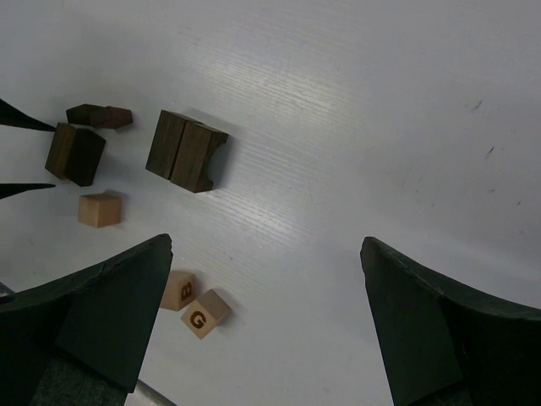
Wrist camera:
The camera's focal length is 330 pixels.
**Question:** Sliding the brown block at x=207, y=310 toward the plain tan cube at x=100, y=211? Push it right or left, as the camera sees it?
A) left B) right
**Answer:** A) left

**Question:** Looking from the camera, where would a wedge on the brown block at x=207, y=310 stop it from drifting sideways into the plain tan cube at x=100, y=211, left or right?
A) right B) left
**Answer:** B) left

